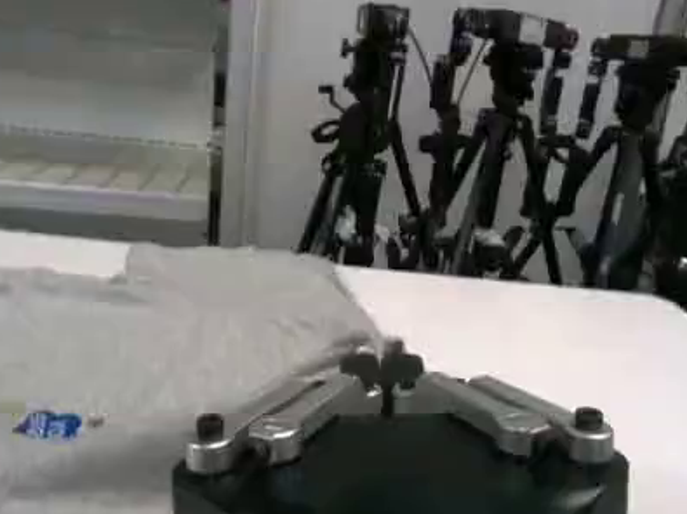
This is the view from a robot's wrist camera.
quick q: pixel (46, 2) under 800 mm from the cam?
nope

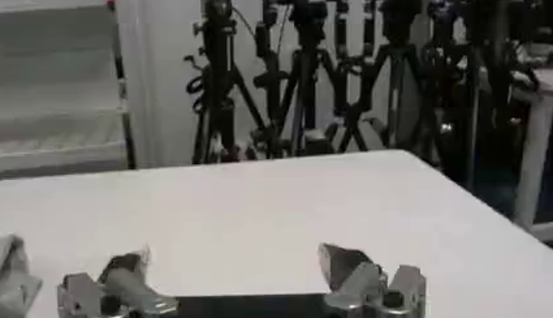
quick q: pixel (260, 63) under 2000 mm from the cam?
yep

